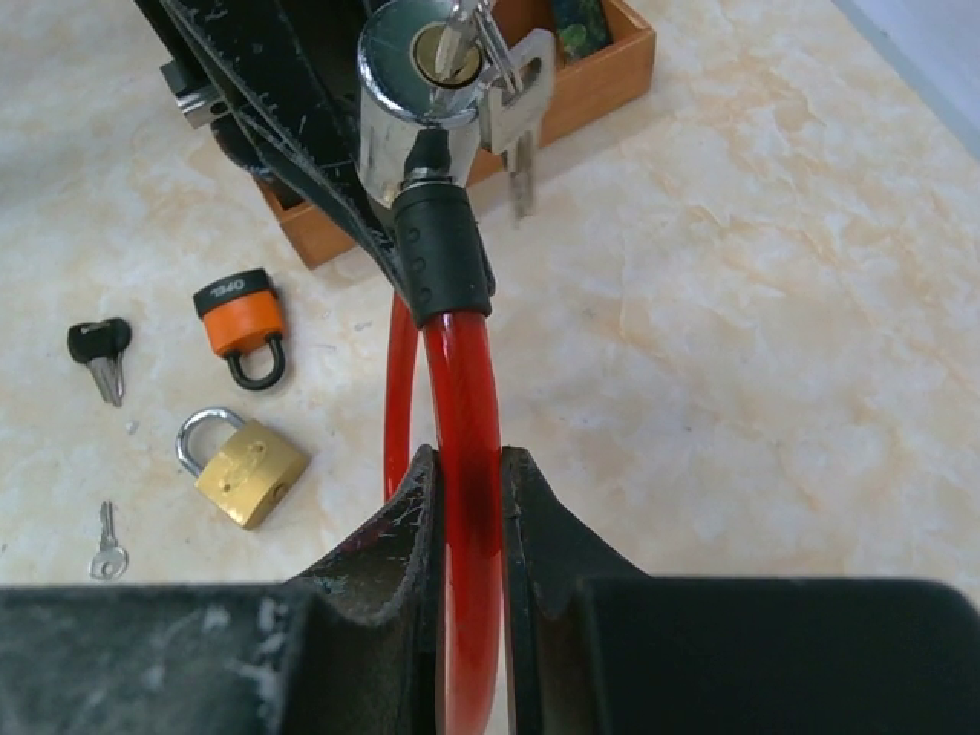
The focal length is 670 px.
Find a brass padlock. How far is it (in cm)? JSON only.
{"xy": [247, 478], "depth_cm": 34.6}
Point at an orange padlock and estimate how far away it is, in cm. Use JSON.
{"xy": [238, 310], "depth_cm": 38.5}
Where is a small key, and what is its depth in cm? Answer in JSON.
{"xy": [98, 340], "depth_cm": 39.4}
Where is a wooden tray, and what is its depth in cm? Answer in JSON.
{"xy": [604, 80], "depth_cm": 42.1}
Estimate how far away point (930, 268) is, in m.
0.380
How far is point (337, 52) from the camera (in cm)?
17.0
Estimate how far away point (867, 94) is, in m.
0.437
